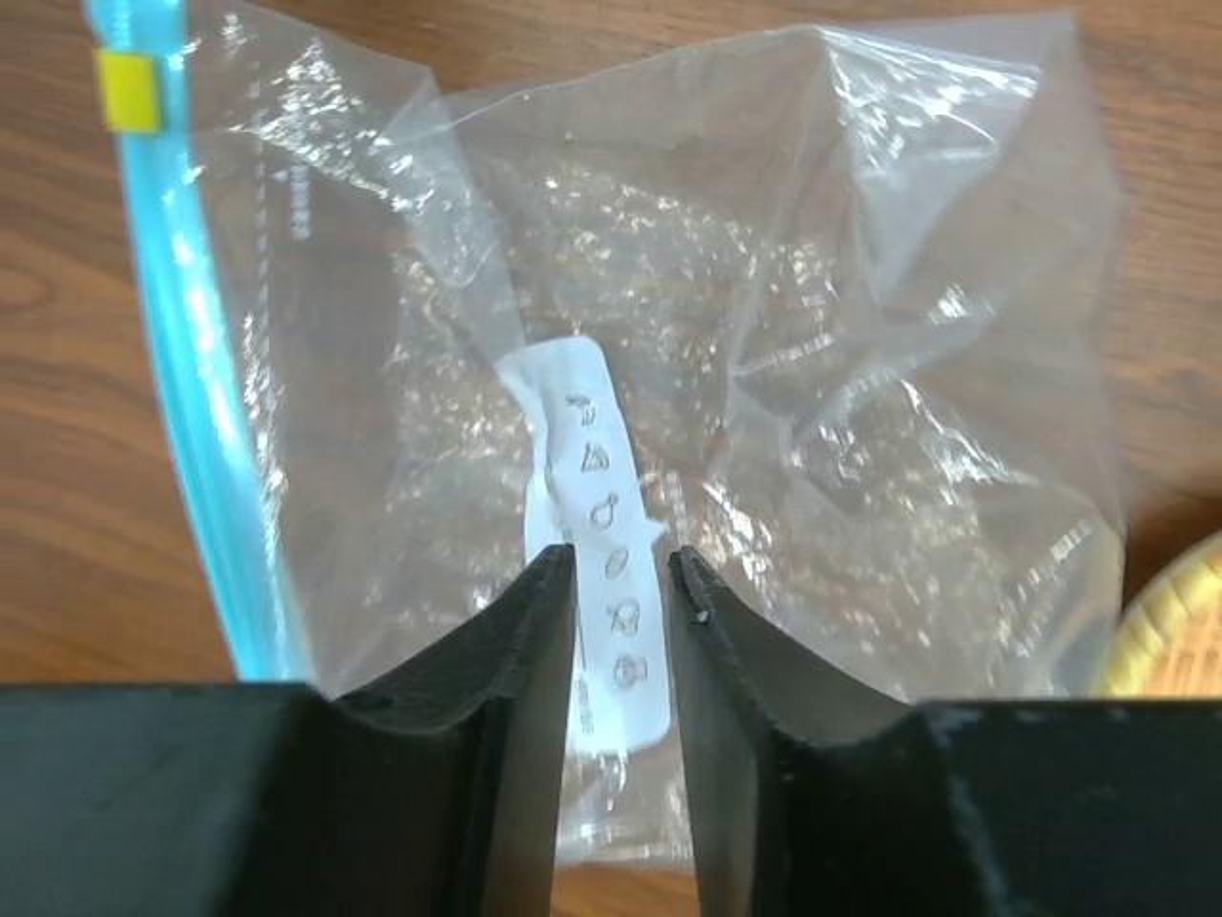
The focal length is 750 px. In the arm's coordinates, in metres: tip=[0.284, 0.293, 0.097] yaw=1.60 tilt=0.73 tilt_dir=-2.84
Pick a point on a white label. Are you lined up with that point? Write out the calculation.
White label: at (583, 491)
Where the gripper would land if lowered vertically: (684, 483)
Error right in the picture: about -0.030 m
Error up in the picture: about -0.003 m
Picture right, in the arm's axes = (cos(yaw), sin(yaw)) = (cos(1.60), sin(1.60)) = (-0.029, 1.000)
Picture up, in the arm's axes = (-sin(yaw), cos(yaw)) = (-1.000, -0.029)
Move = error right * picture right + error up * picture up = -0.030 * (-0.029, 1.000) + (-0.003) * (-1.000, -0.029) = (0.004, -0.030) m
Goal = tip + move = (0.284, 0.293) + (0.004, -0.030) = (0.288, 0.263) m
Length of the move = sqrt(0.004^2 + (-0.030)^2) = 0.030 m
Lined up (within 0.02 m)? 0.030 >= 0.02, so no
